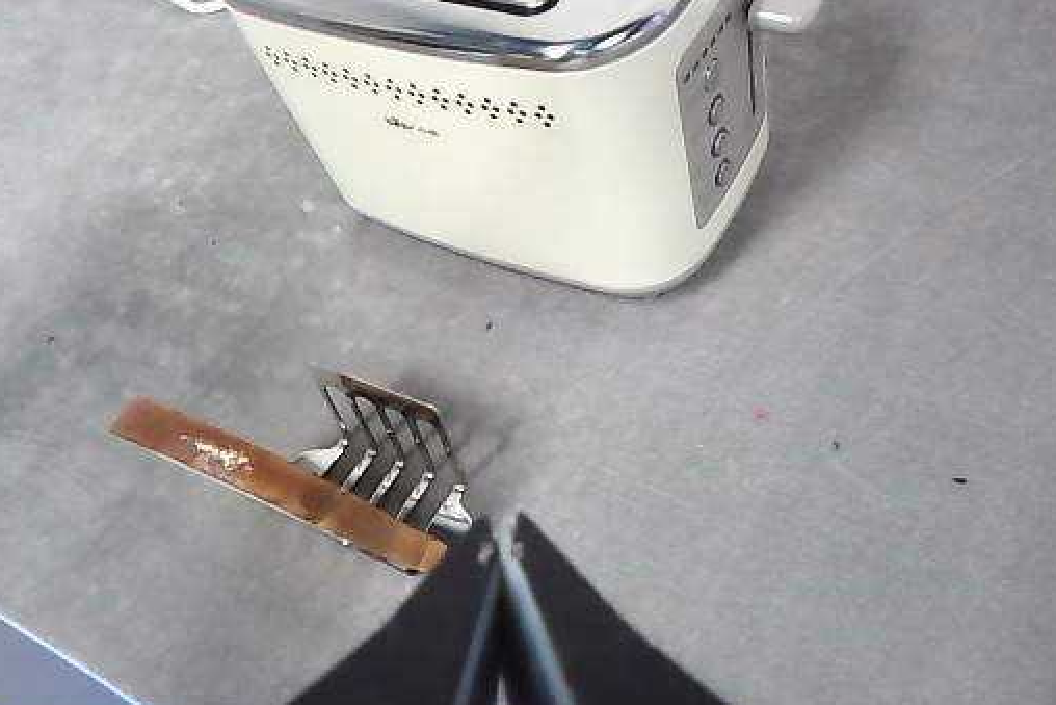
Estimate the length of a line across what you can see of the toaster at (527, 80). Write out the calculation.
Actual size ~ 25.1 cm
Edge pixels: (269, 80), (766, 80)
Size in the image = 766 - 269 = 497 px
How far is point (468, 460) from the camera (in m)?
0.490
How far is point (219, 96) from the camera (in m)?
0.708
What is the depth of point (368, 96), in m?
0.447
